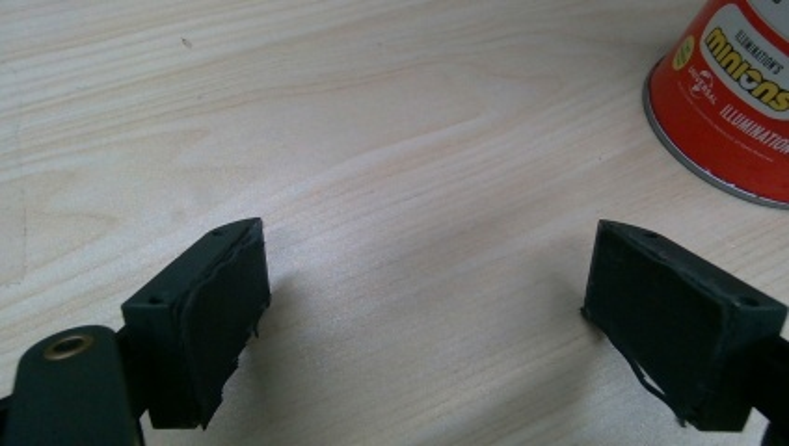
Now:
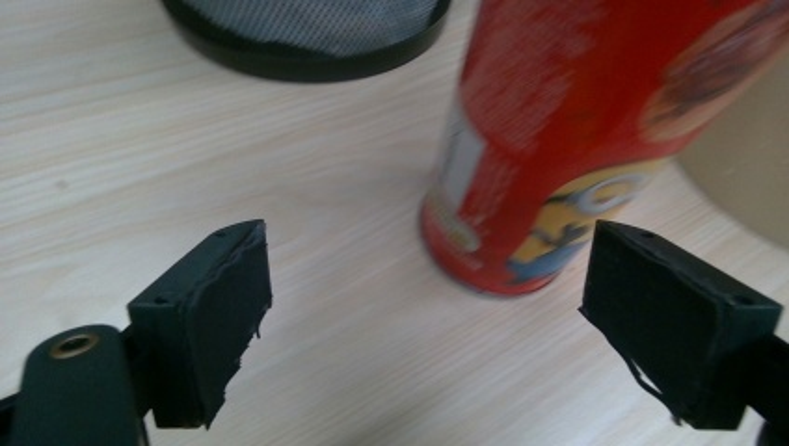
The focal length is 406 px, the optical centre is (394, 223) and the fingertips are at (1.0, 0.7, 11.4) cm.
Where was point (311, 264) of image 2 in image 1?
[505, 147]
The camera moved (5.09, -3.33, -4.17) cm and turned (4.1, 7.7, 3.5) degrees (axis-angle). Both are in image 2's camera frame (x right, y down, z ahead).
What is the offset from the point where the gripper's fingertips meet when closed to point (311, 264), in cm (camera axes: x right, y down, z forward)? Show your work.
In image 1: (505, 147)
Lens distortion: small
Without the rotation = (505, 147) rotated by (-4.1, -7.7, -3.5) degrees = (443, 174)
Disparity in x = 443 - 311 = 132 px
Pixels from centre = 443 - 394 = 49 px
Depth = (focal length * move right - pixels from centre * move ahead) / disparity = (406 * 5.09 - 49 * (-4.17)) / 132 = (2066.54 - (-204.33)) / 132 = 2270.87 / 132 = 17.2 cm
Right of the camera = (x - centre x) * depth / focal length = (311 - 394) * 17.2 / 406 = -3.5 cm
Down from the camera = (y - centre y) * depth / focal length = (264 - 223) * 17.2 / 406 = 1.7 cm
From the fingertips = (right, down, depth) - fingertips = (-3.5, 1.7, 17.2) - (1.0, 0.7, 11.4) = (-4.5, 1.0, 5.8) cm
Is that point where the fingertips would close? no
